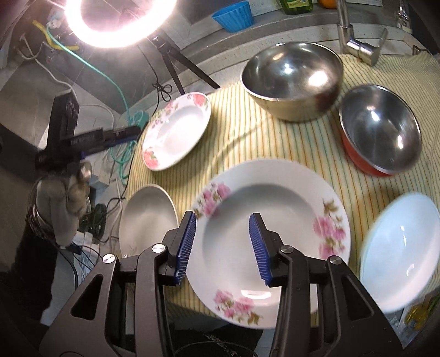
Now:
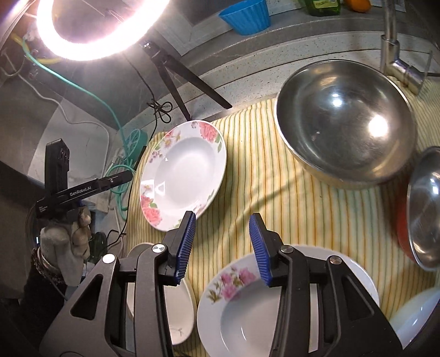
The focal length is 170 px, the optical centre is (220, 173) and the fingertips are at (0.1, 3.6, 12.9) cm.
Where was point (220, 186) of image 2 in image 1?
[206, 132]
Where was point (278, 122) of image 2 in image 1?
[244, 84]
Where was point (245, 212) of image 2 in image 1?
[224, 148]
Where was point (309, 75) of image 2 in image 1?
[266, 54]
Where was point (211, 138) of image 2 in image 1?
[201, 103]
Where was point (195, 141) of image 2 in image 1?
[189, 108]
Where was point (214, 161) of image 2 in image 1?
[203, 117]
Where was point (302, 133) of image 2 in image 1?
[262, 90]
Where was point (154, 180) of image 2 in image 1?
[155, 140]
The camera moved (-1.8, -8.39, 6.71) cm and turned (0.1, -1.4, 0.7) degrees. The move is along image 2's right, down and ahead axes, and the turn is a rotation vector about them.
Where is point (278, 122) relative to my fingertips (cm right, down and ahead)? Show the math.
In image 1: (244, 84)
Lens distortion: too large to triangulate
Depth by eye ≈ 13.7 cm
Right of the camera ≈ 5.0 cm
Down from the camera ≈ -4.5 cm
From the fingertips = (right, down, depth) - fingertips = (5.0, -4.5, 13.7) - (0.1, 3.6, 12.9) = (4.9, -8.1, 0.8) cm
Between the fingers? no
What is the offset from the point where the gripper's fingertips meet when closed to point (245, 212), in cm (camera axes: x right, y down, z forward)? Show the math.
In image 1: (224, 148)
Lens distortion: small
Without the rotation = (224, 148) rotated by (-0.1, 1.4, -0.7) degrees = (228, 148)
Parallax in y = 148 - 212 = -64 px
Pixels from centre = 148 - 173 = -25 px
Depth = (focal length × move down - pixels from centre × move ahead) / parallax = (170 × (-8.39) - (-25) × 6.71) / (-64) = (-1426.3 - (-167.75)) / (-64) = -1258.55 / (-64) = 19.7 cm
Right of the camera = (x - centre x) × depth / focal length = (245 - 220) × 19.7 / 170 = 2.9 cm
Down from the camera = (y - centre y) × depth / focal length = (212 - 173) × 19.7 / 170 = 4.5 cm
From the fingertips = (right, down, depth) - fingertips = (2.9, 4.5, 19.7) - (0.1, 3.6, 12.9) = (2.8, 0.9, 6.8) cm
Between the fingers? no
